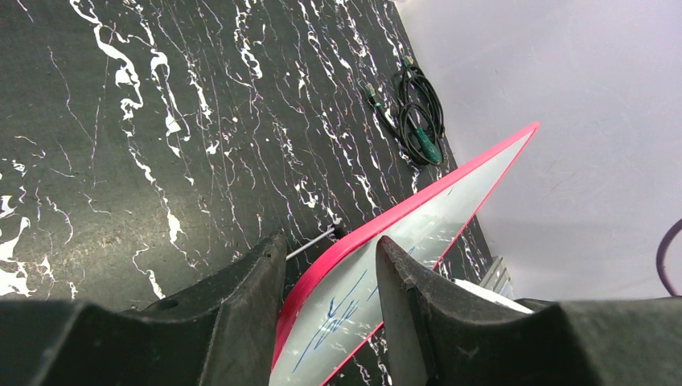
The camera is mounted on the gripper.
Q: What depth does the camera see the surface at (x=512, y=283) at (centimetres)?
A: 90.9 cm
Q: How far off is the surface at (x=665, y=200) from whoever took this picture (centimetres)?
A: 67.3 cm
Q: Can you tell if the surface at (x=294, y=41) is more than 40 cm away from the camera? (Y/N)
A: Y
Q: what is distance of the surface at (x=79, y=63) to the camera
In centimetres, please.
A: 31.5 cm
